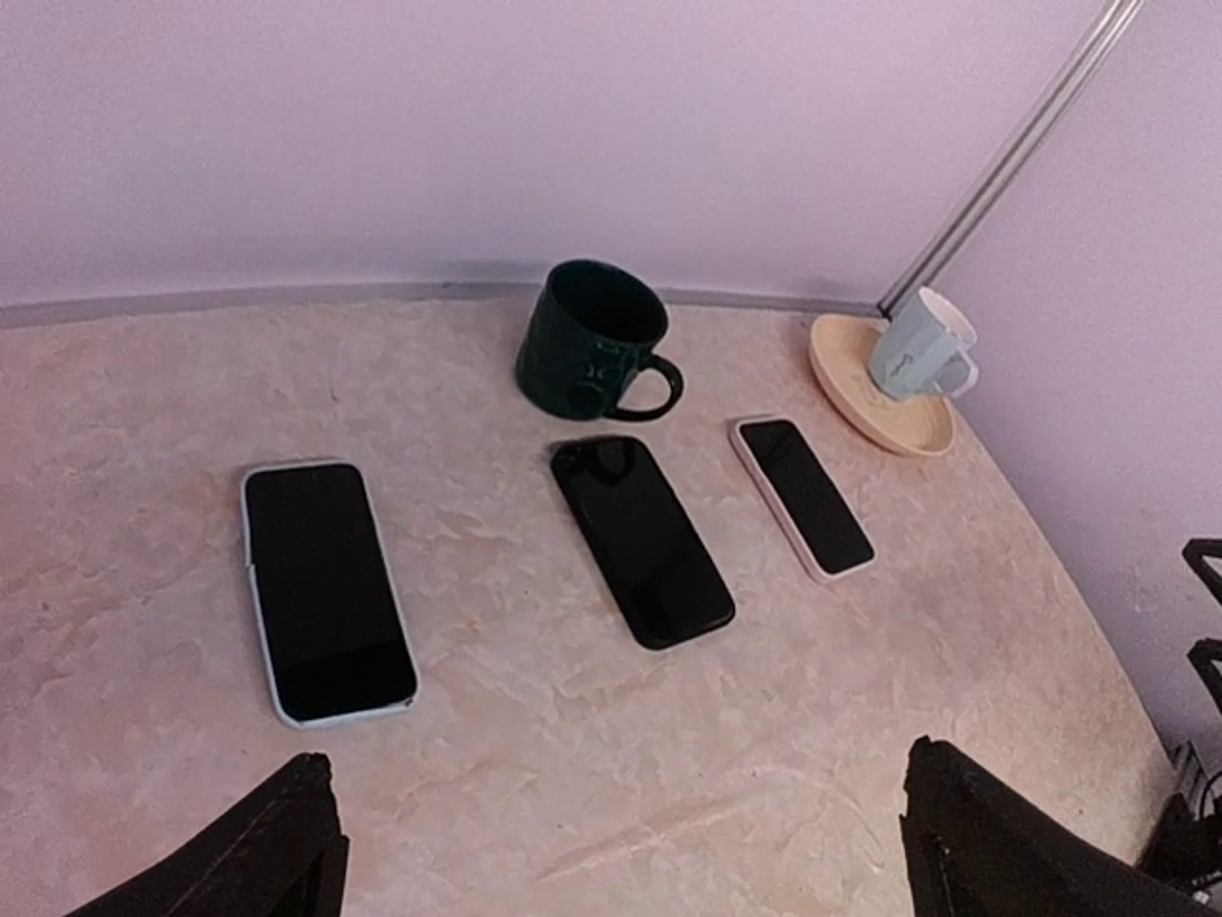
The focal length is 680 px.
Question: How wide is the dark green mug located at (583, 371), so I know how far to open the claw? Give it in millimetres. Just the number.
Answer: 90

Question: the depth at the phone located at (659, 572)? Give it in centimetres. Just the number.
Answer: 42.1

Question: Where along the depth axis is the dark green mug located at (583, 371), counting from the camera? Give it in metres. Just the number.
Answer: 0.445

